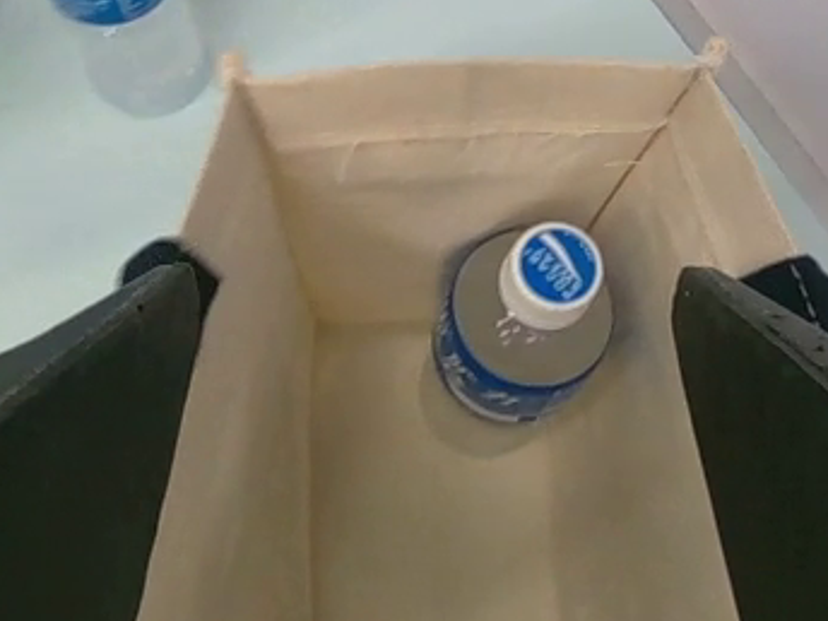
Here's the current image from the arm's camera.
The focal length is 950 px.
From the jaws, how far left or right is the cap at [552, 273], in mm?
right by 36 millimeters

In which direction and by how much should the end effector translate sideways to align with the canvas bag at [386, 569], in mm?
left by 25 millimeters

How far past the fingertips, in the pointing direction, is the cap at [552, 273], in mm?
83 millimeters

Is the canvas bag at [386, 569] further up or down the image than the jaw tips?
down

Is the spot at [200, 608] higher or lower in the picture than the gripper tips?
lower

